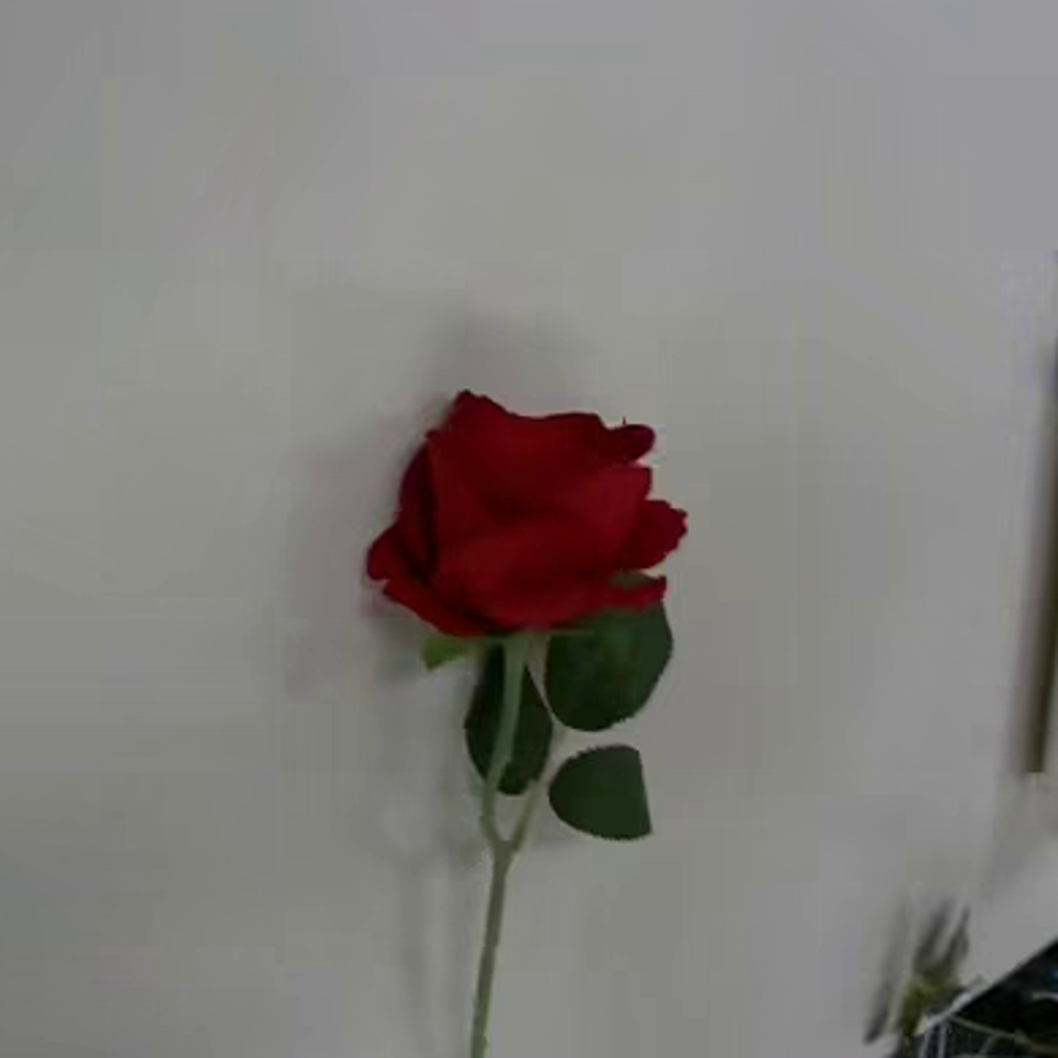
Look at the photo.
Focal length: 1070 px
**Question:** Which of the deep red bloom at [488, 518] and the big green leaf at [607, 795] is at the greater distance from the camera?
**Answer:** The big green leaf

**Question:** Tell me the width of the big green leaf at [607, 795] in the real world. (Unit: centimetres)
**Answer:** 3.4 centimetres

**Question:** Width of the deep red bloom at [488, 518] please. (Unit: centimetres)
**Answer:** 8.0 centimetres

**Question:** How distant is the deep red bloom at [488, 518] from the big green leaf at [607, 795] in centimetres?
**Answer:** 11.9 centimetres

